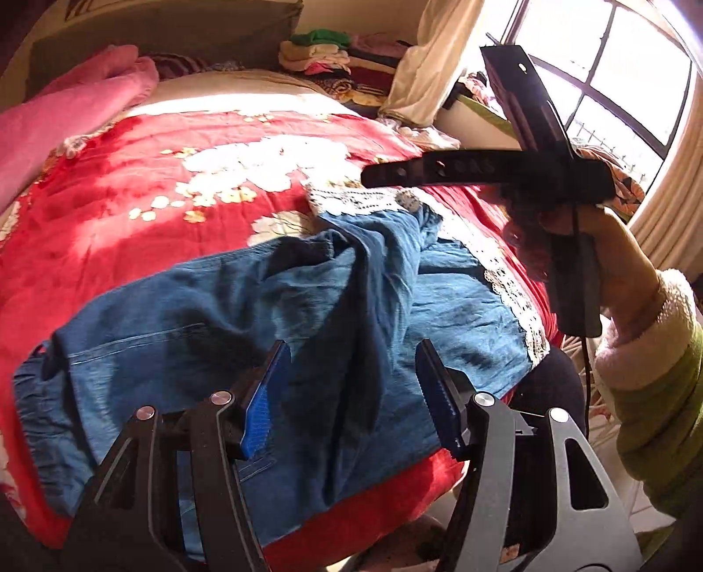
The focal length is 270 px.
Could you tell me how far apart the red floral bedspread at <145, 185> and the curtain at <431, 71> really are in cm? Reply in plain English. Around 185.7 centimetres, point to point.
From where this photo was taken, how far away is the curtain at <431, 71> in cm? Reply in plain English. Depth: 134.2 centimetres.
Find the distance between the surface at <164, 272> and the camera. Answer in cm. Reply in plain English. 15.4 centimetres, roughly.
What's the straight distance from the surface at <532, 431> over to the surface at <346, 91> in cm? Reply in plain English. Somewhere around 182.4 centimetres.
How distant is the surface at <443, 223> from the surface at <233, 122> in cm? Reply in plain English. Close to 47.3 centimetres.
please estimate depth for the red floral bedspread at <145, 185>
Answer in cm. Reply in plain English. Looks like 24.6 centimetres.
